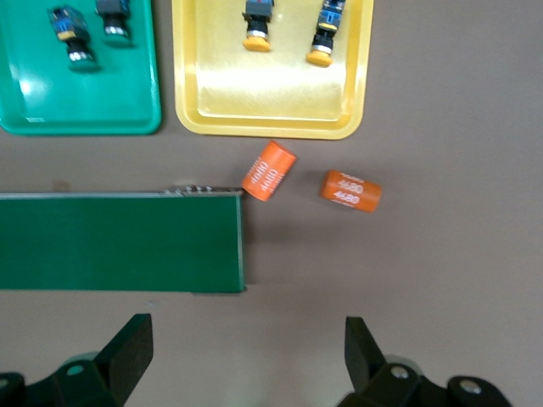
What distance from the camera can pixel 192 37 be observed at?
0.461m

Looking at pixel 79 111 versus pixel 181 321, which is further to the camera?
pixel 181 321

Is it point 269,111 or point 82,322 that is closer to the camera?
point 269,111

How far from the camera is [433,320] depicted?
0.568 metres

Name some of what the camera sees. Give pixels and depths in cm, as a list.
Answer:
- buttons [69, 33]: 43.9 cm

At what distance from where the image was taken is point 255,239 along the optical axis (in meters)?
0.545

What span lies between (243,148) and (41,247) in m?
0.339

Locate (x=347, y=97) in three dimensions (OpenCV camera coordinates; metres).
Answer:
(0.107, -0.155, 0.474)

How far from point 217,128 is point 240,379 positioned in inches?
18.41

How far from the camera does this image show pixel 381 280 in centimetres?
55.3

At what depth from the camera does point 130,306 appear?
592 mm

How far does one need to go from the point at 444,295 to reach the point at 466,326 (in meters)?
0.076

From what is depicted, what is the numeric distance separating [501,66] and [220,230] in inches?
18.13

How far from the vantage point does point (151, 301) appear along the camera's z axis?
58.7 cm

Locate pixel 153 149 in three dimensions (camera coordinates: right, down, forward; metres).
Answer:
(-0.189, -0.087, 0.514)

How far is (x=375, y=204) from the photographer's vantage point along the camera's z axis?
1.578ft

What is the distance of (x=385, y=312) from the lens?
22.37 inches

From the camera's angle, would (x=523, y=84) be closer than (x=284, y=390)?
Yes
